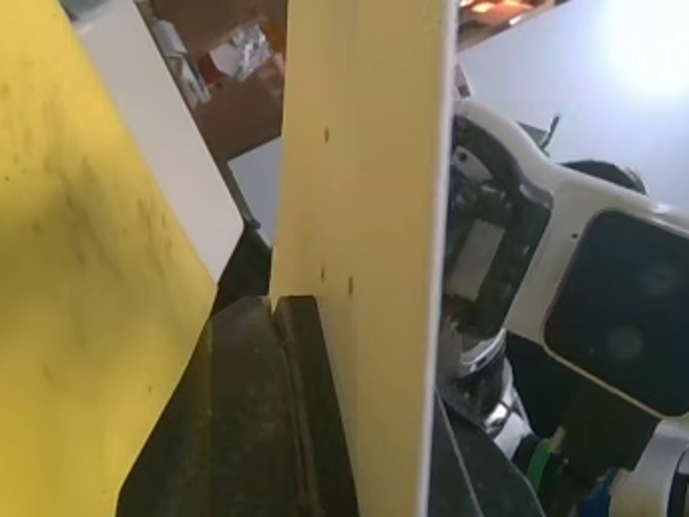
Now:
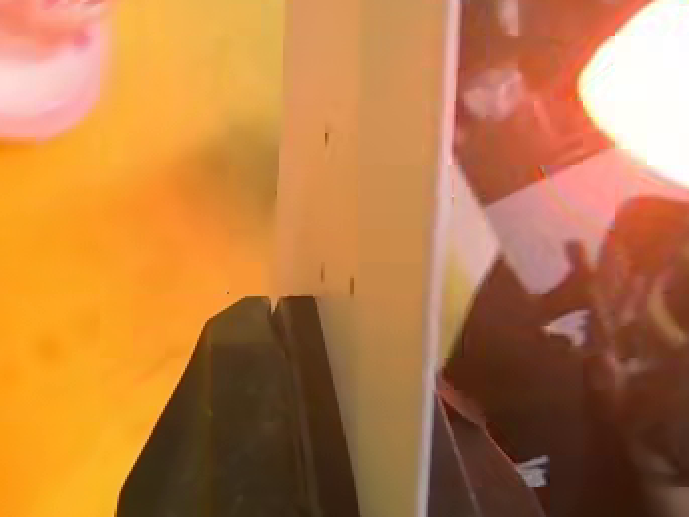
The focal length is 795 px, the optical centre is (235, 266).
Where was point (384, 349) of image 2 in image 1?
on the gripper
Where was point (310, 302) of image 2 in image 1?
on the gripper
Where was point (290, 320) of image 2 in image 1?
on the gripper
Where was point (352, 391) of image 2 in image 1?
on the gripper
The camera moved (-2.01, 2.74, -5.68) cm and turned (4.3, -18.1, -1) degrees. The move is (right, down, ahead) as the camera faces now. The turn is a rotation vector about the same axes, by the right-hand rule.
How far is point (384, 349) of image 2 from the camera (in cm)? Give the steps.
Match in image 1: it moves with the camera, so can't triangulate
Depth by eye ≈ 6.1 cm
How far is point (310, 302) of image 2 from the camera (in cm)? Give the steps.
Match in image 1: it moves with the camera, so can't triangulate
Depth by eye ≈ 8.1 cm
